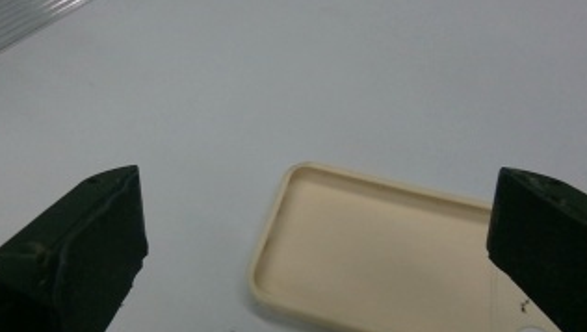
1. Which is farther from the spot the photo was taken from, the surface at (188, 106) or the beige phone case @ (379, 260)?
The surface at (188, 106).
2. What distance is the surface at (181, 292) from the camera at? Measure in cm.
About 19.0 cm.
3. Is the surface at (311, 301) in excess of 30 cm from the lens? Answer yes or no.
No.
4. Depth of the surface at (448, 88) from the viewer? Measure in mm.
About 269 mm.
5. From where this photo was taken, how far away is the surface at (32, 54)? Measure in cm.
About 30.2 cm.
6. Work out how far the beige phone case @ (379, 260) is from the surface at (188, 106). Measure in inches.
About 6.1 in.
